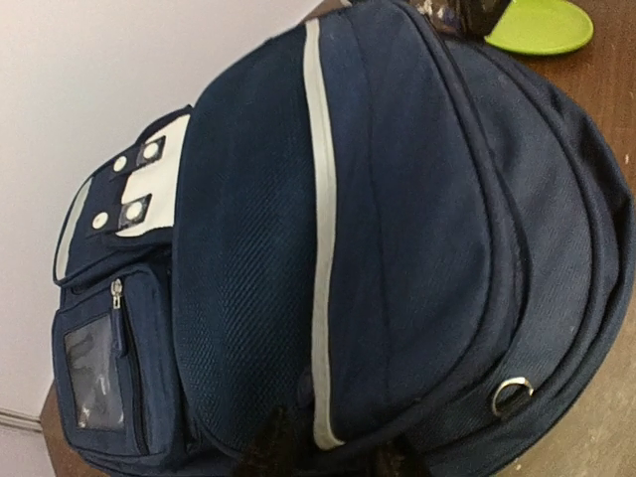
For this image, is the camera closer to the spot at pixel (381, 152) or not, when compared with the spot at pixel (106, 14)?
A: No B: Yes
B
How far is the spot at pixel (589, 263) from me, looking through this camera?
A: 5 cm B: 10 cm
B
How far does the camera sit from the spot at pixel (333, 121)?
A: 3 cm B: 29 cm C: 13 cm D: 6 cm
C
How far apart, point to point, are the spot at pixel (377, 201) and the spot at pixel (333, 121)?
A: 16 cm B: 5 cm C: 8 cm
B
